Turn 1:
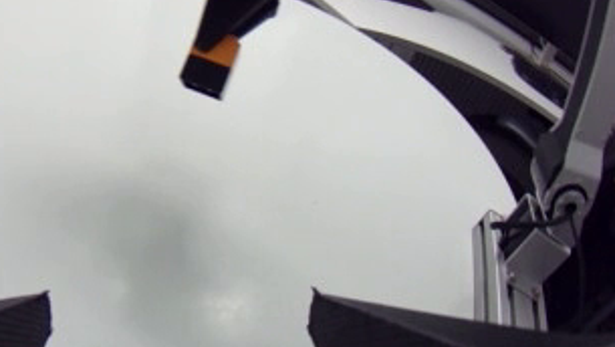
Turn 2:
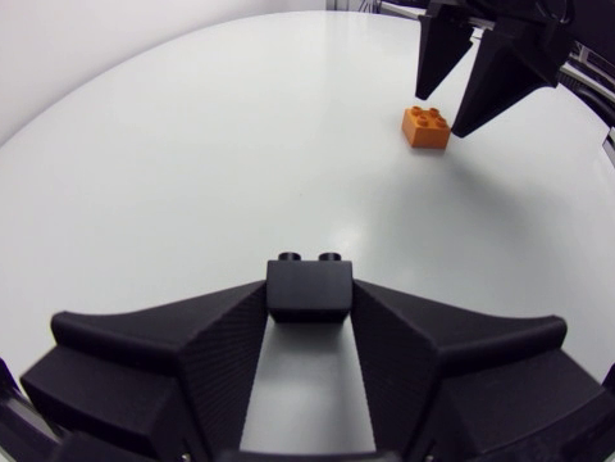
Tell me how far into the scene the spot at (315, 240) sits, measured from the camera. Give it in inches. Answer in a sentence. Its depth is about 6.2 inches.
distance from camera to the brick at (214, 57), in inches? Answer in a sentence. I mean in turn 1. The depth is 11.4 inches.
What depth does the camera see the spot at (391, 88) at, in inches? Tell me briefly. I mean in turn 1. Approximately 30.8 inches.
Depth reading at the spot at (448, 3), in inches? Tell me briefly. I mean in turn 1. Approximately 71.4 inches.
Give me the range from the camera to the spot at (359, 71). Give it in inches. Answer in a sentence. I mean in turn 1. The spot at (359, 71) sits about 30.5 inches away.
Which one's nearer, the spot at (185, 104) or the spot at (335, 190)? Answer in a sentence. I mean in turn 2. The spot at (335, 190) is the nearer one.
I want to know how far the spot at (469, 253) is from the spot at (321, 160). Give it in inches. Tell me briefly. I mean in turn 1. Looks like 8.2 inches.
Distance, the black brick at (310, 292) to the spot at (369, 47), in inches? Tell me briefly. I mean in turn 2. About 17.8 inches, straight-line.
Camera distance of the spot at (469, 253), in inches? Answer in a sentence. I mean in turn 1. Its depth is about 20.3 inches.
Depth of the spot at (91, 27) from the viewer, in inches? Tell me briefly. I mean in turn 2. Estimated at 13.2 inches.
